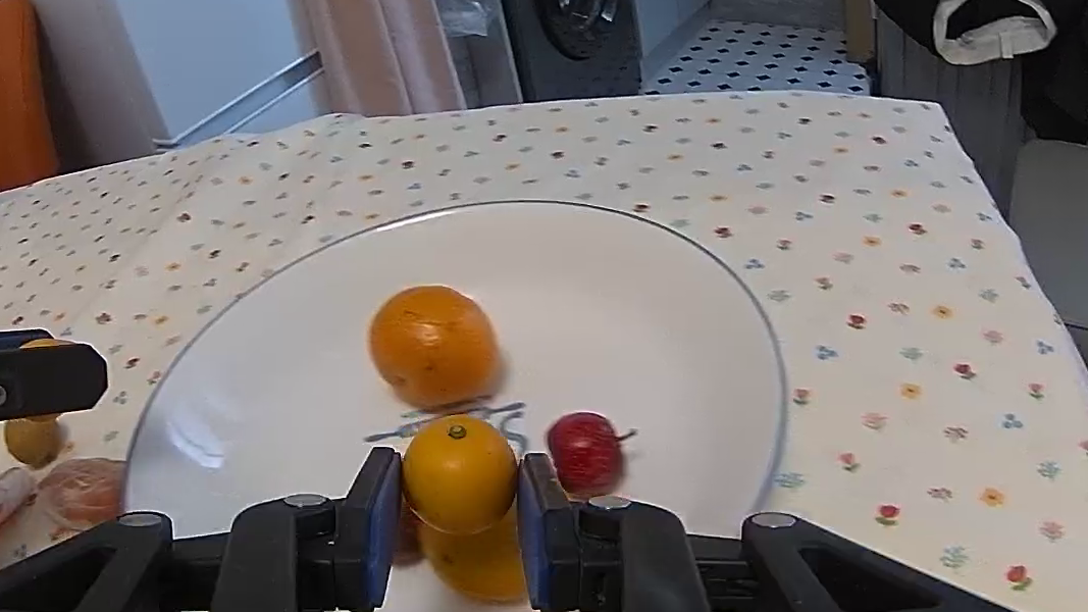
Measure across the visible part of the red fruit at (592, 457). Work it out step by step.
True span ~ 2.3 cm
Opposite edges: (547, 444), (623, 466)
Span in pixels = sqrt((623 - 547)**2 + (466 - 444)**2) = 79 px
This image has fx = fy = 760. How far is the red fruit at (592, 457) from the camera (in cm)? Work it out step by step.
Distance = focal length * true span / span in pixels = 760 * 2.3 / 79 = 22.1 cm
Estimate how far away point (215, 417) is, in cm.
25.7
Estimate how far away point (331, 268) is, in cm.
30.0
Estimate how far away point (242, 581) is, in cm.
7.5
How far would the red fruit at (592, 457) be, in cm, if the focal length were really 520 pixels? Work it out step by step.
Distance = focal length * true span / span in pixels = 520 * 2.3 / 79 = 15.1 cm
